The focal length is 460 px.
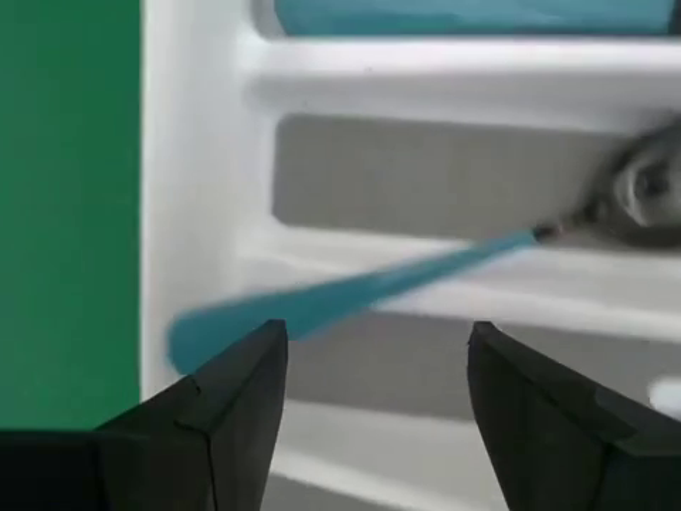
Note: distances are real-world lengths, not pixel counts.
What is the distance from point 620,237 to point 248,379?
0.376 ft

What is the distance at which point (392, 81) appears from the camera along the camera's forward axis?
12.7 centimetres

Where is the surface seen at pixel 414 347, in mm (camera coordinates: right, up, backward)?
(23, -29, -146)

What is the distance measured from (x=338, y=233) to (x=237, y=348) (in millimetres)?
64

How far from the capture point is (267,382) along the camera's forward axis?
83 millimetres

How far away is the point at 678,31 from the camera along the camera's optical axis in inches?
4.68

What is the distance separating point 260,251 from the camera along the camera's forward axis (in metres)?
0.142

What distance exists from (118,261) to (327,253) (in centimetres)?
7.3

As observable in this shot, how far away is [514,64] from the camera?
121 mm

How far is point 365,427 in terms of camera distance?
152 millimetres

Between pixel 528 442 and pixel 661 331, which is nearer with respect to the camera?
pixel 528 442

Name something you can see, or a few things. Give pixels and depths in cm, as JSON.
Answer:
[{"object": "blue-handled spoon", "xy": [346, 290], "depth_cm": 14.2}]

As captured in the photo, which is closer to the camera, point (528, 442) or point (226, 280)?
point (528, 442)

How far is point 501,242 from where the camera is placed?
5.41 inches

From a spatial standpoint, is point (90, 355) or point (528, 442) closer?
point (528, 442)

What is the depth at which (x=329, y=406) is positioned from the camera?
0.151 meters

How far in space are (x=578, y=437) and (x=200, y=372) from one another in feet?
0.190

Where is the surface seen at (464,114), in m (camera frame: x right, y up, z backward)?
(0.034, 0.039, -0.128)
